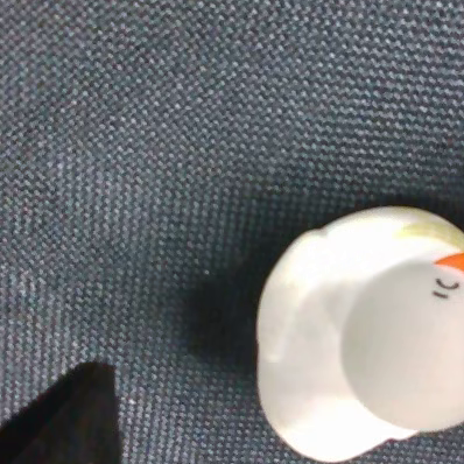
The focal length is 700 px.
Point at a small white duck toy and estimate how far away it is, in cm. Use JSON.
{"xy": [380, 343], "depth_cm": 11.2}
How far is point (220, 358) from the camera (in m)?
0.154
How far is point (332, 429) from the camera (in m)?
0.129
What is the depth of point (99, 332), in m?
0.151
